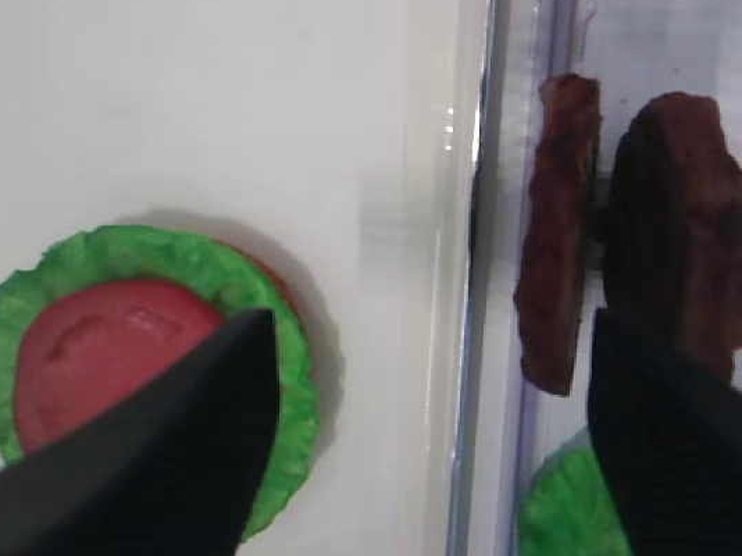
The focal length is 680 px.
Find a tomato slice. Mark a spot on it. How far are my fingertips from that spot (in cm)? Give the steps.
Where the fingertips would meet: at (432, 352), depth ~ 12.2 cm
Tomato slice: at (104, 339), depth ~ 22.6 cm
Ahead = object depth - fingertip depth = 22.6 - 12.2 = 10.4 cm
Right of the fingertips ~ -10.9 cm
Down from the fingertips ~ 1.7 cm
Total distance = sqrt(ahead**2 + right**2 + down**2) = sqrt(10.4**2 + (-10.9)**2 + 1.7**2) = 15.2 cm
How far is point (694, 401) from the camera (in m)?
0.086
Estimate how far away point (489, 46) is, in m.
0.239
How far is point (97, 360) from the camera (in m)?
0.228
